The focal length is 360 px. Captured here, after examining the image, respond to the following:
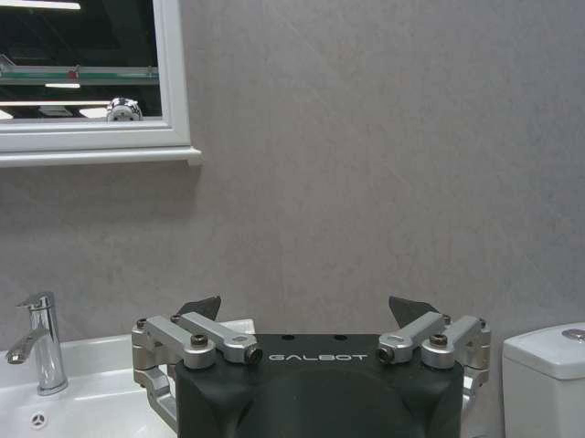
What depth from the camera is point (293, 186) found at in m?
0.854

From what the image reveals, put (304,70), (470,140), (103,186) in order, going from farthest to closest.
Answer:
(470,140)
(304,70)
(103,186)

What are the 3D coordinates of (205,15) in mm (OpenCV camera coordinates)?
(-186, -468, 799)

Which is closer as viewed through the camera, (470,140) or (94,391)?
(94,391)

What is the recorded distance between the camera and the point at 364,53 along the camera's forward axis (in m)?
0.887

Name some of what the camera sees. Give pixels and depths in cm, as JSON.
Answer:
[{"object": "white toilet", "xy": [548, 348], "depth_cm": 90.4}]

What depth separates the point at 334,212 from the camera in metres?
0.880

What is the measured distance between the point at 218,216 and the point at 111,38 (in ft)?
1.379

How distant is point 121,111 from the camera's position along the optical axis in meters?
0.714

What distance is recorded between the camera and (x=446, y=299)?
0.960 m

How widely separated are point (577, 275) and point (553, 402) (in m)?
0.420

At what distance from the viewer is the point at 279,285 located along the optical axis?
85.1 centimetres

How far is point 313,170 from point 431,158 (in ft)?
1.093

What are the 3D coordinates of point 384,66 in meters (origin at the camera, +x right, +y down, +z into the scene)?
(0.249, -0.397, 0.901)

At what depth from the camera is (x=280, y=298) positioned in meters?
0.852

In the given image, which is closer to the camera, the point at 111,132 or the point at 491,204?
the point at 111,132

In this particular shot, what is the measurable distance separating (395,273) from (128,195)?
0.675 meters

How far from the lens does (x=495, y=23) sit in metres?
0.966
